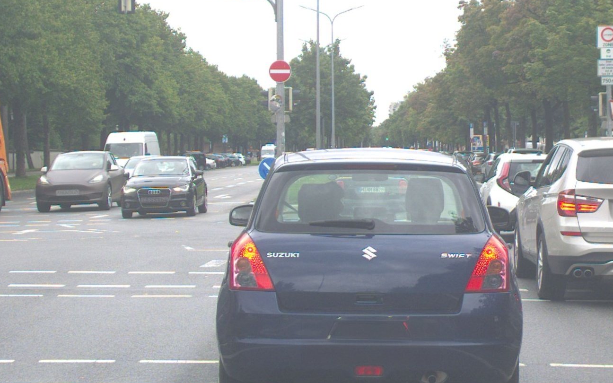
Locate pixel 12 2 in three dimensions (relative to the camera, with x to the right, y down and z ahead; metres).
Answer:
(-11.26, -7.21, 62.45)

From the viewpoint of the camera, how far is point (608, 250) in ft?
49.7

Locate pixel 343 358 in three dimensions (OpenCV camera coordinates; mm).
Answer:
(190, 846, 8250)

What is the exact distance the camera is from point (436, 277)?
8269mm

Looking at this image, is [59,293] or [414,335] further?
[59,293]

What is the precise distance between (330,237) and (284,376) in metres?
0.74

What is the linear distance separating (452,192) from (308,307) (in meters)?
1.54

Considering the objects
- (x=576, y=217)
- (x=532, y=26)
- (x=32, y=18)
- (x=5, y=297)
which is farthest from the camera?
(x=532, y=26)

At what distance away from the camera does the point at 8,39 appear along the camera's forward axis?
202 feet

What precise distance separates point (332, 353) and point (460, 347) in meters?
0.66

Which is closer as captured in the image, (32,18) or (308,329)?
(308,329)

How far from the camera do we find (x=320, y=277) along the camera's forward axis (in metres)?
8.29

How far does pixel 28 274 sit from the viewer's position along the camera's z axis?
19.1 metres

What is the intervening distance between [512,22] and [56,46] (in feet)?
70.0

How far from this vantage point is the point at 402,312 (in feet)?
27.1

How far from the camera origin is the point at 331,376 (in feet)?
27.0

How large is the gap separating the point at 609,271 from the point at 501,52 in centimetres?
6170

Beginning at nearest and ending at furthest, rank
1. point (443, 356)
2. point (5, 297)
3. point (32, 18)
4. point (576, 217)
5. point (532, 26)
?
point (443, 356), point (576, 217), point (5, 297), point (32, 18), point (532, 26)

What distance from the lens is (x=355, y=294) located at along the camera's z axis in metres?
8.25

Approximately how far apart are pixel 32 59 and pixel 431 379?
186ft

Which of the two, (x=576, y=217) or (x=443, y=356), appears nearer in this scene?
(x=443, y=356)

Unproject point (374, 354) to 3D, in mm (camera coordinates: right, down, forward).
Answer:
(346, 829, 8267)

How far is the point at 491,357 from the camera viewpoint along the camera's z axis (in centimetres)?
826
